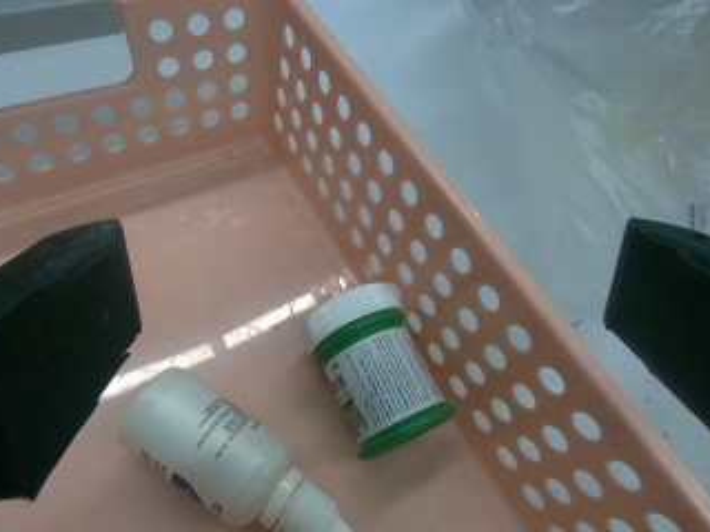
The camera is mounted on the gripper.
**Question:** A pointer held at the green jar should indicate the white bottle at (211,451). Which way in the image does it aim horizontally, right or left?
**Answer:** left

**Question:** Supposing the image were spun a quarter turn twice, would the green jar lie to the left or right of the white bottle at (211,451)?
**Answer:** left

